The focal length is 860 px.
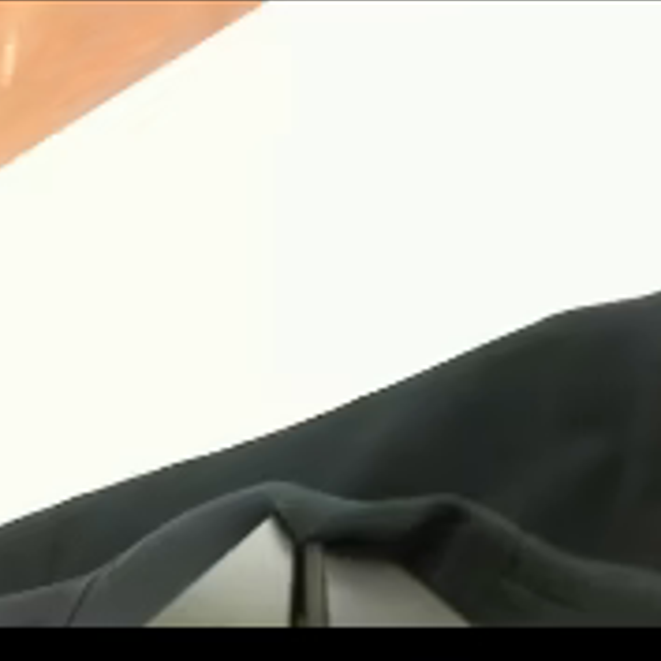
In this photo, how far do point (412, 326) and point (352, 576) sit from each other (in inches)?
6.54

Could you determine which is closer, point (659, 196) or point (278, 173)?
point (659, 196)

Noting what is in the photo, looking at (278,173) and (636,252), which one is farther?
(278,173)

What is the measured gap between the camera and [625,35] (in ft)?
0.883

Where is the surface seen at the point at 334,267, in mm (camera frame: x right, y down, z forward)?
(1, -25, 335)

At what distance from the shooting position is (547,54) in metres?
0.285

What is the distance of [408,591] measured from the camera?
143mm

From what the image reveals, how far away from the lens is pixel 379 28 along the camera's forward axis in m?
0.334

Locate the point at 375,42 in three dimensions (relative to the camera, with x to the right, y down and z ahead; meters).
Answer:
(0.017, -0.110, 0.334)

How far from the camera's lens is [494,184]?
0.958ft

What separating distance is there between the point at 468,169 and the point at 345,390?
92mm

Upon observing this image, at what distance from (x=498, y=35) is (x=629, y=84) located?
53 millimetres

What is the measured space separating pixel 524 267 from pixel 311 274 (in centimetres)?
9.3

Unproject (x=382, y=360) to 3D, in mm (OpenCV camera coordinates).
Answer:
(19, 11, 315)

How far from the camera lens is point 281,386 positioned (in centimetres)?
34.7

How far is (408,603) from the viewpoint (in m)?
0.138

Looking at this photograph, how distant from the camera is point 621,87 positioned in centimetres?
26.7

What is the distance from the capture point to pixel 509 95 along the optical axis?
29.3 cm

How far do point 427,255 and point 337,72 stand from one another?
9.1 centimetres

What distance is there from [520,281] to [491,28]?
0.091 metres
